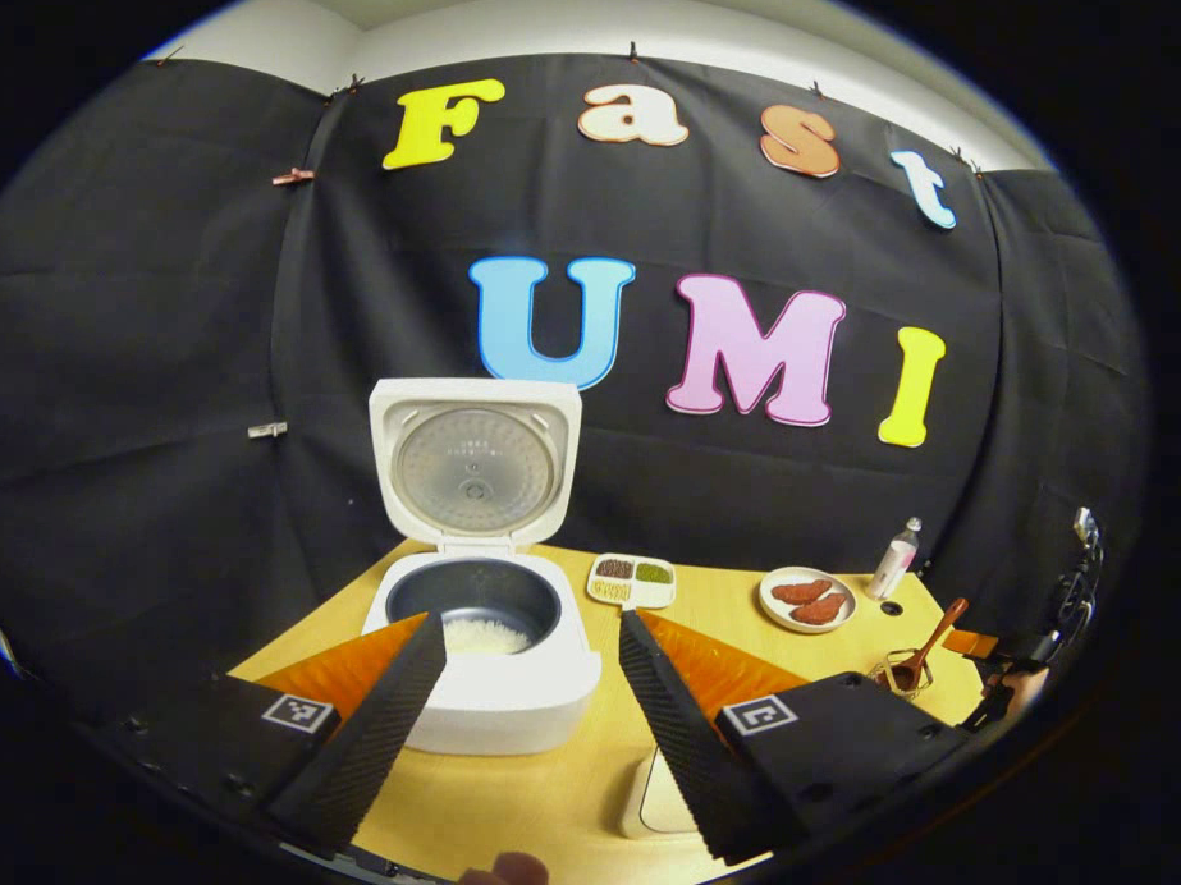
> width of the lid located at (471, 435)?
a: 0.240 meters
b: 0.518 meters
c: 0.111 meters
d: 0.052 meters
a
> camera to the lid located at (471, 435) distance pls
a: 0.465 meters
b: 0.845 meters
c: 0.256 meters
a
